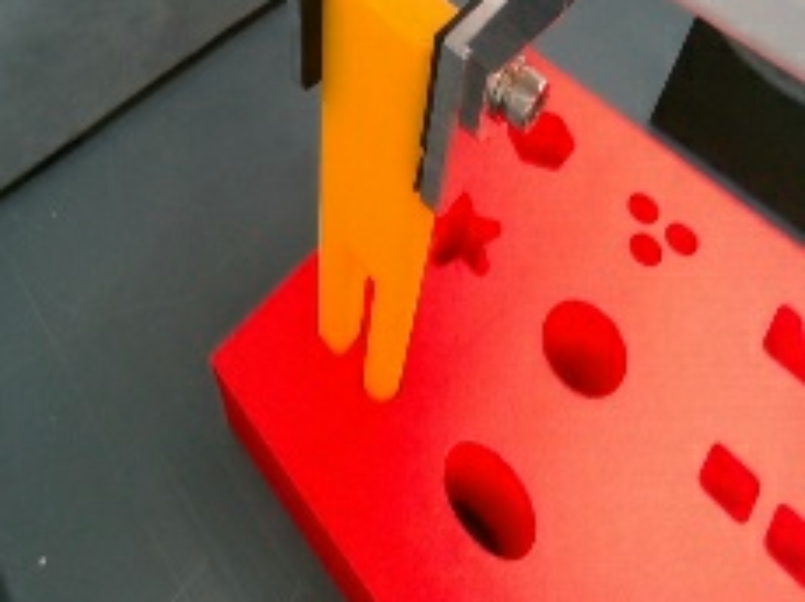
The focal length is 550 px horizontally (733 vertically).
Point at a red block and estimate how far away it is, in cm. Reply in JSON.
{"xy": [530, 495], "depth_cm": 20.4}
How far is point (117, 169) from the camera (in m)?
0.348
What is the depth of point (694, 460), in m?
0.211
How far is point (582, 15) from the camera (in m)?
0.429
